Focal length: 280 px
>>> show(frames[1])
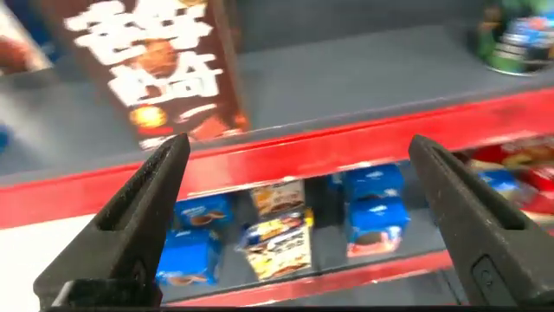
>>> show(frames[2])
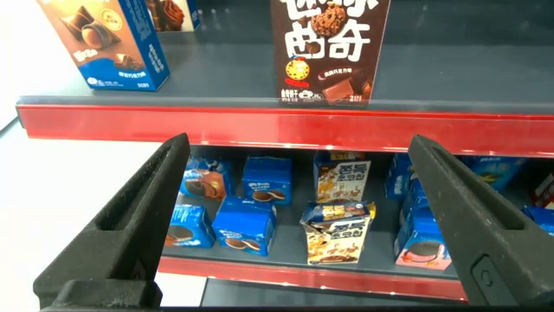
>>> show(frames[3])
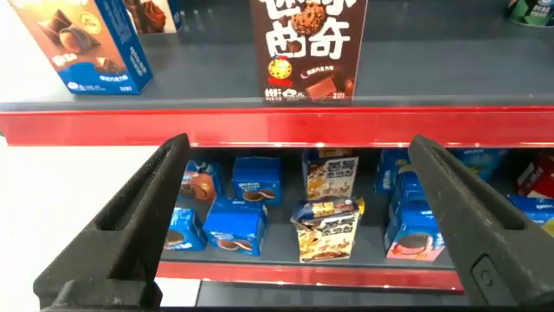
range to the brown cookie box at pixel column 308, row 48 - 24.0 cm.
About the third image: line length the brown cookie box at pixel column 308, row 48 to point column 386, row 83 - 10.2 cm.
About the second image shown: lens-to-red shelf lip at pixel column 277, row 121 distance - 28.4 cm.
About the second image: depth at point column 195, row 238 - 57.0 cm.
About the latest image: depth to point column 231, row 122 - 28.8 cm.
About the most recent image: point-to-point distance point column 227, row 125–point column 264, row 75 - 6.4 cm.
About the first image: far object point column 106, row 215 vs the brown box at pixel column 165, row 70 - The brown box at pixel column 165, row 70.
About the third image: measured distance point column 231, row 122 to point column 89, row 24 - 15.4 cm.
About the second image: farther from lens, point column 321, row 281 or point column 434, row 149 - Point column 321, row 281.
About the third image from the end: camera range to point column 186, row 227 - 59.0 cm.
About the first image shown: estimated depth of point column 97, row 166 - 22.9 cm.
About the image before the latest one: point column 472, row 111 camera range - 26.3 cm.
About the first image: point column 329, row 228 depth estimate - 58.8 cm.
